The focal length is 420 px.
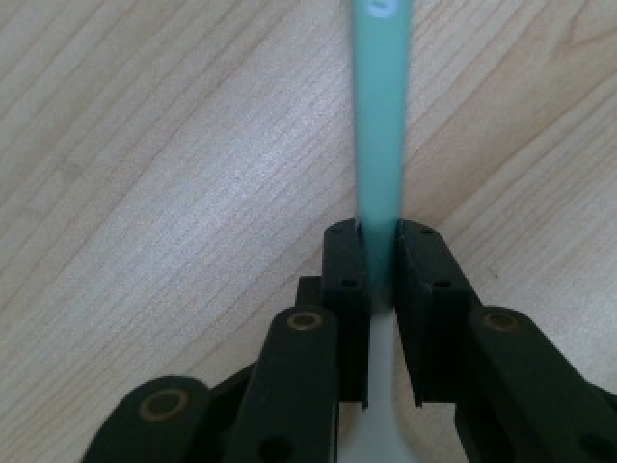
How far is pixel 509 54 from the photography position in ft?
0.34

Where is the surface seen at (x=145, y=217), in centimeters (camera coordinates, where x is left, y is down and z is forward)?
(4.4, -0.4, 11.5)

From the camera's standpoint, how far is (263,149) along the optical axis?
11.1cm

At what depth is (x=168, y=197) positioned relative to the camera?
11.4 centimetres

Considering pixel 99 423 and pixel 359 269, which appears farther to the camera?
pixel 99 423

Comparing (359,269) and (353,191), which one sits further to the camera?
(353,191)

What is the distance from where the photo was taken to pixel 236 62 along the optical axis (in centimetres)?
10.9

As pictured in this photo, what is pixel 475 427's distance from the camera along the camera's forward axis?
69mm

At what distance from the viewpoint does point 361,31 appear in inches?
3.35

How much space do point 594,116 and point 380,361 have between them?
0.08 metres

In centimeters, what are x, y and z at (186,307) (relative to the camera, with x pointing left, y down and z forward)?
(3.3, 2.1, 11.7)

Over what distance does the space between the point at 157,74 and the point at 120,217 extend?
39 mm

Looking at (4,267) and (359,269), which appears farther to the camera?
(4,267)

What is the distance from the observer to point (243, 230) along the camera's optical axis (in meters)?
0.11

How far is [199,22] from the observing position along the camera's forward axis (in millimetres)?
109

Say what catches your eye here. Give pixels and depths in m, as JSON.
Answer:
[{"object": "teal handle", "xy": [380, 126], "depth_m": 0.090}]

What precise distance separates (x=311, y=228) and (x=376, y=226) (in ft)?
0.08

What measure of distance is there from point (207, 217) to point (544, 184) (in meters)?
0.09
